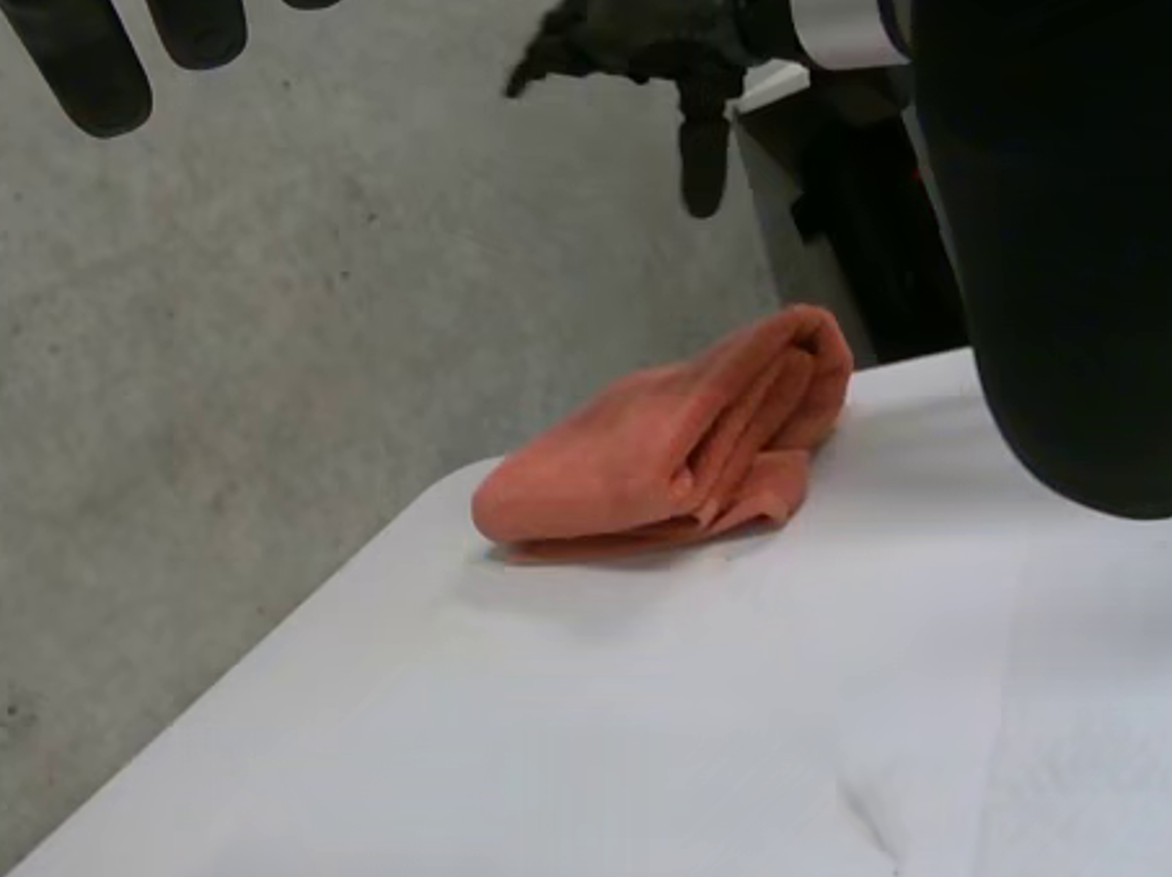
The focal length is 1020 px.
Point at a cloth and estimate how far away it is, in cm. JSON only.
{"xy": [673, 446], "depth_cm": 54.7}
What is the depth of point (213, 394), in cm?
78.4
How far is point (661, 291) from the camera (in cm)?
136.9
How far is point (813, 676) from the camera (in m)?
0.425
